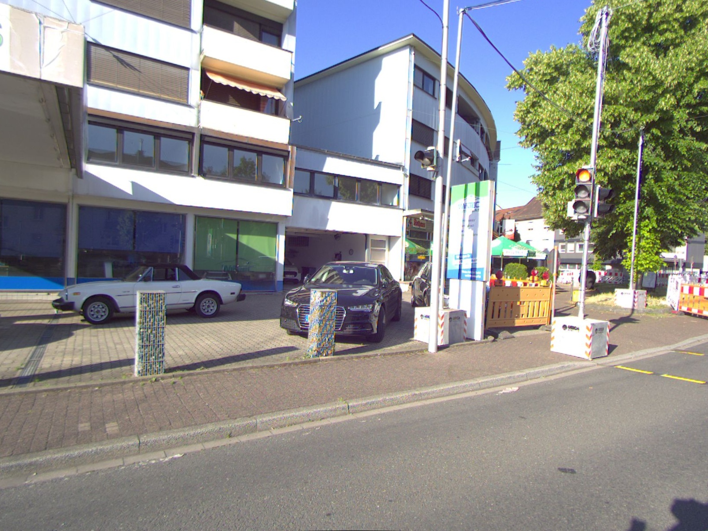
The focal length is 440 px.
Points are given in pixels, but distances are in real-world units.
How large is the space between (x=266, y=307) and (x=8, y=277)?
8433 millimetres

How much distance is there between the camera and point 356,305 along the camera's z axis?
766 cm

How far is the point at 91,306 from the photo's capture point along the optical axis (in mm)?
9236

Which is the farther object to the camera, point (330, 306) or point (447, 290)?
point (447, 290)

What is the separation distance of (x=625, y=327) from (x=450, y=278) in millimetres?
5306

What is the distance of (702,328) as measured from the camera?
37.6ft

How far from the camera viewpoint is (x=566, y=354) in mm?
7556

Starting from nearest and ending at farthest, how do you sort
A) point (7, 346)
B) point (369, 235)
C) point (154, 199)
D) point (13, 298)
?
point (7, 346)
point (13, 298)
point (154, 199)
point (369, 235)

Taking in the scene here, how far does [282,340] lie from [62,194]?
36.2 feet

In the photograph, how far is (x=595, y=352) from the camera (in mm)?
7815

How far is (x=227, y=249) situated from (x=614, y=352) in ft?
44.7

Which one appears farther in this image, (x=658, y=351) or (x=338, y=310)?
(x=658, y=351)

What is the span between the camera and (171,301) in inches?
395

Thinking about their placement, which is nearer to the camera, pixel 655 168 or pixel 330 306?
pixel 330 306

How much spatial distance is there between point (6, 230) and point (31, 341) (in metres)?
8.86

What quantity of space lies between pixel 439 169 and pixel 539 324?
544 cm

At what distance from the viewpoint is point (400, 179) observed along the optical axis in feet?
70.5

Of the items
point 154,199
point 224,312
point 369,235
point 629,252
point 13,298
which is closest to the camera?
point 224,312

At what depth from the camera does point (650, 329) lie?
1081 cm

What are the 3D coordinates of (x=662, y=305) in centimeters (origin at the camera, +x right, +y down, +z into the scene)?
(1091, 138, 1537)

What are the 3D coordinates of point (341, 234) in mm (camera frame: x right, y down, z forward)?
(-693, -1639, 24281)

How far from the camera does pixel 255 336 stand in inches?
311

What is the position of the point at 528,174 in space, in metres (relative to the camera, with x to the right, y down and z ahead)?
(7.08, -3.54, 17.68)
